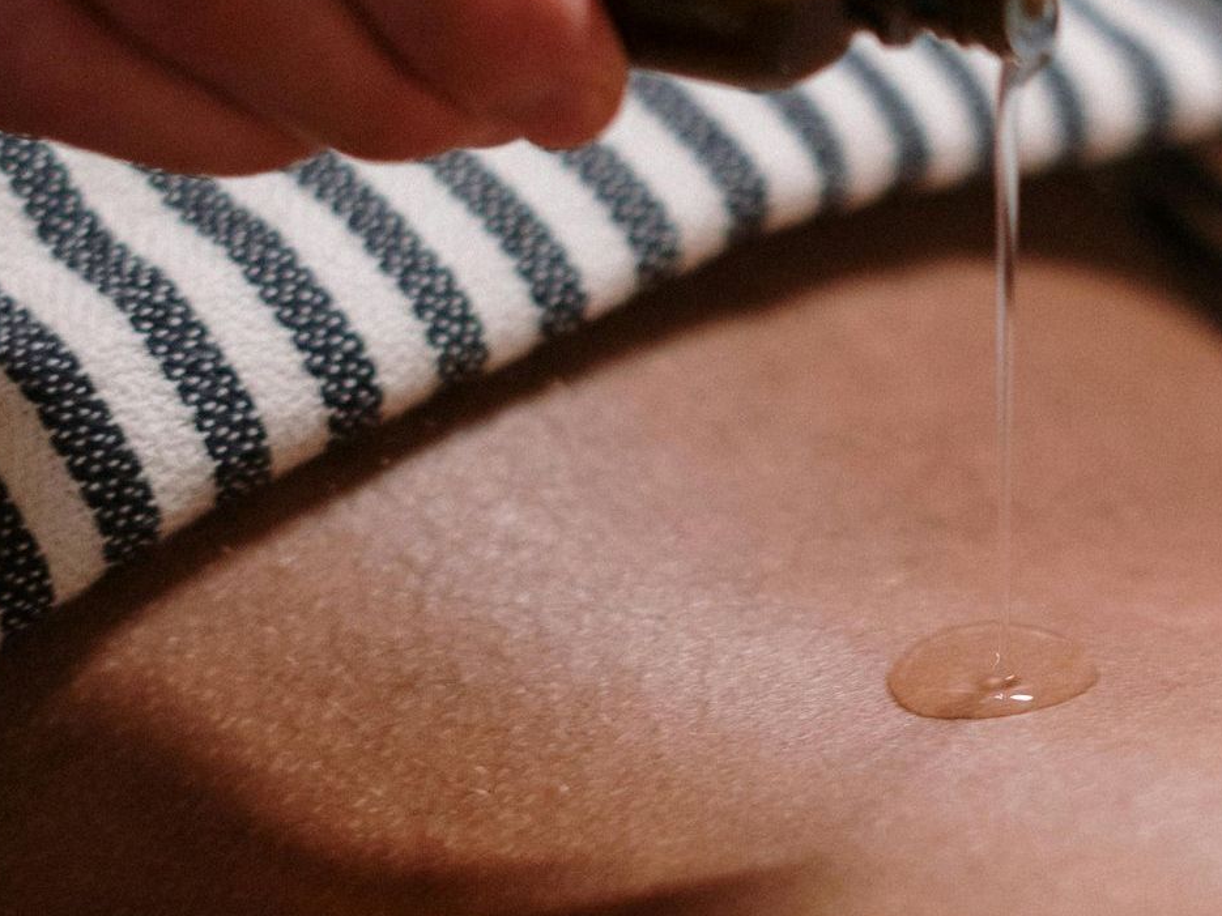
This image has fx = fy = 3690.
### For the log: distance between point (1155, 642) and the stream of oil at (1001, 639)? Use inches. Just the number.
0.7

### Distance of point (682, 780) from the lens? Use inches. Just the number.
14.8

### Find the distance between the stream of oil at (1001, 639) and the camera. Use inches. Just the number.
15.6

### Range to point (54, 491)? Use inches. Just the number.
14.7

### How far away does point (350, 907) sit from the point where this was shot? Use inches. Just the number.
14.6

